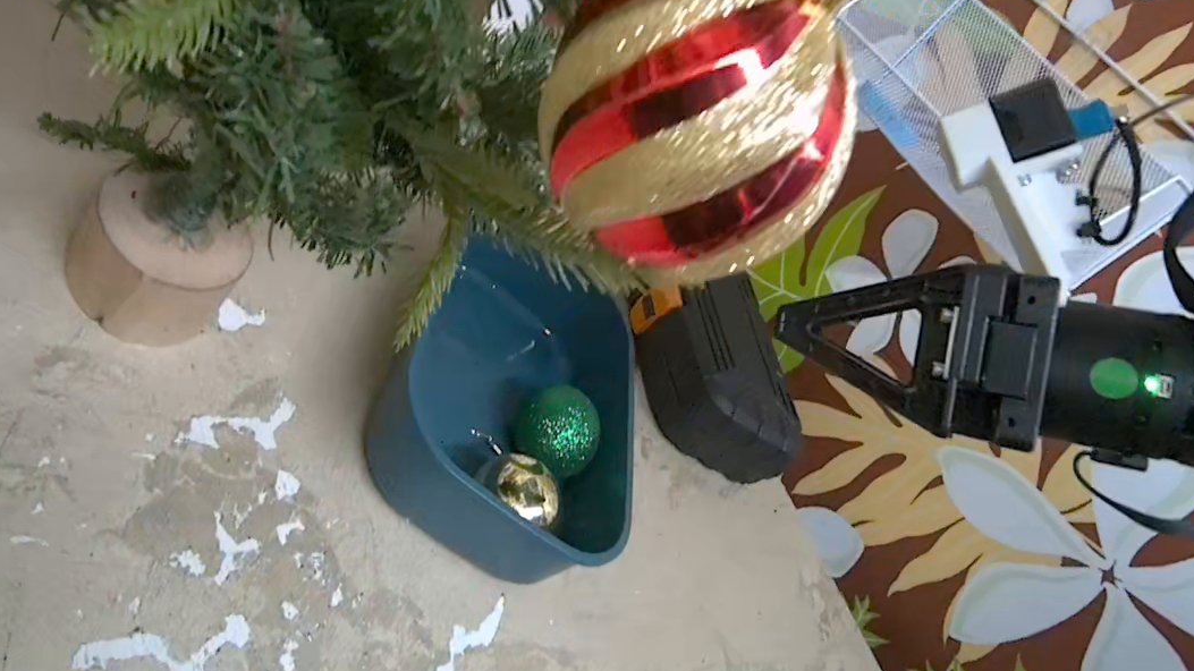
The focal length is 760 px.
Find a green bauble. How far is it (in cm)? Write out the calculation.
Pixel: (557, 426)
Endpoints: (525, 404), (596, 452)
Size in the image = sqrt((596 - 525)^2 + (452 - 404)^2) = 86 px
Actual size ≈ 5.4 cm
Distance from the camera = focal length * actual size / size in the image = 760 * 5.4 / 86 = 47.7 cm
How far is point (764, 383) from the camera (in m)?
0.688
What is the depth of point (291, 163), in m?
0.225
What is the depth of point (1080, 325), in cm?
30.6
